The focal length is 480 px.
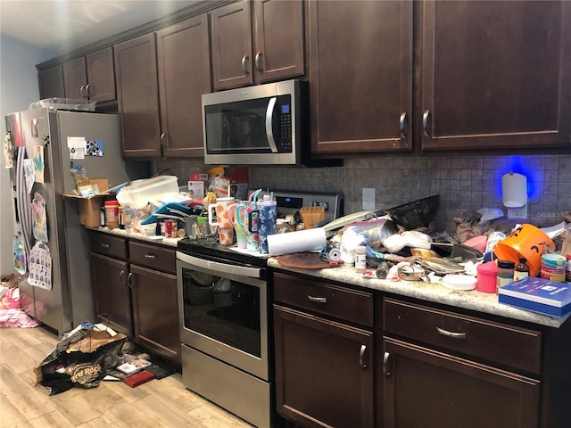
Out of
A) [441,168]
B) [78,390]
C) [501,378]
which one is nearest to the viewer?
[501,378]

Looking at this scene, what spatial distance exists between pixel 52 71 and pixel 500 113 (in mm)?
3840

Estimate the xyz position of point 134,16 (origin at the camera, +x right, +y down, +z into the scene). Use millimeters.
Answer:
(-1092, -1427, 3441)

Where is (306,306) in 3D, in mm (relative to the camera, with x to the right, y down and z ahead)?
(88, 388, 2002)

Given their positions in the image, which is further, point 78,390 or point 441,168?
point 78,390

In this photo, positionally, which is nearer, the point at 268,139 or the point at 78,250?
the point at 268,139

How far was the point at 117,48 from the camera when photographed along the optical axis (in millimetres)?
3414

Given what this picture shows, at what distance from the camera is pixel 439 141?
1.87 m

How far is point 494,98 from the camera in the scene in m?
1.71

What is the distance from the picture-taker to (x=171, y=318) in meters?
2.77

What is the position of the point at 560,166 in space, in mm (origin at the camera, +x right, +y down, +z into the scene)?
(1082, -188, 1874)

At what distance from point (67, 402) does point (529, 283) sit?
2392mm

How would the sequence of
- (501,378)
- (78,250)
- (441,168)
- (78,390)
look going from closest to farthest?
1. (501,378)
2. (441,168)
3. (78,390)
4. (78,250)

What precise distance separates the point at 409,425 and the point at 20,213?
10.6ft

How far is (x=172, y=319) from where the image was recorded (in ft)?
9.07

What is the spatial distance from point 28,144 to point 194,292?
1875 mm

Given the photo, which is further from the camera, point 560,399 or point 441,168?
point 441,168

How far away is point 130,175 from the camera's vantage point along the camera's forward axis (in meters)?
3.65

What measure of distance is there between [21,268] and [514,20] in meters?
3.74

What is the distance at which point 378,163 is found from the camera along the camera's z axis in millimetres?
2451

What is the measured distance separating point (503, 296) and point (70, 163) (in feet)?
9.48

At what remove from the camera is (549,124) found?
5.26 ft

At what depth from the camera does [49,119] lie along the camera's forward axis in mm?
3168
